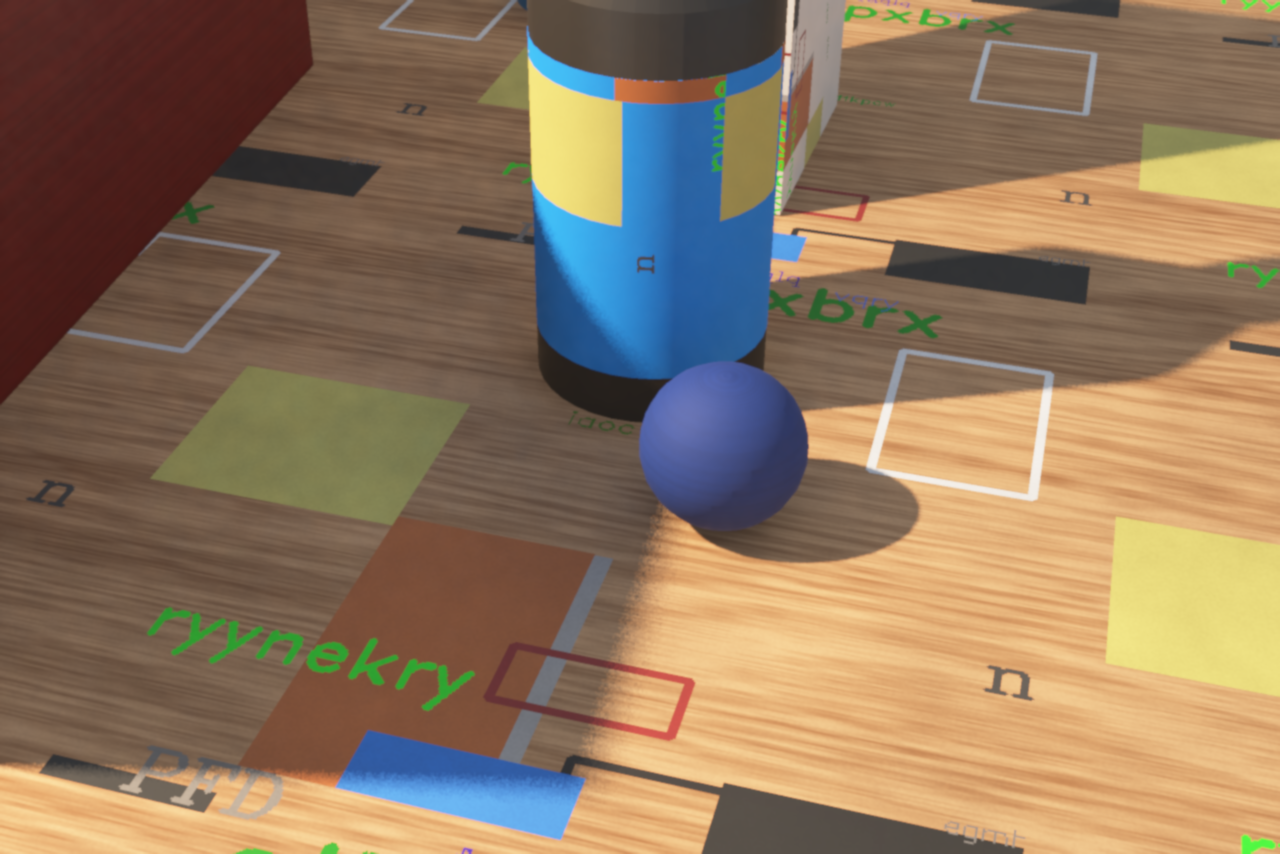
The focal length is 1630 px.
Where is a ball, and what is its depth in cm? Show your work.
Position in the image: (724, 446)
Opposite edges: (664, 386), (783, 506)
Apparent span = √((783 − 664)² + (506 − 386)²) = 169 px
True span ≈ 4.2 cm
Depth = focal length × true span / apparent span = 1630 × 4.2 / 169 = 40.5 cm
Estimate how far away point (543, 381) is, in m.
0.47
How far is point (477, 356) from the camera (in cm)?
48.3
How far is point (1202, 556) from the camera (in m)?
0.41
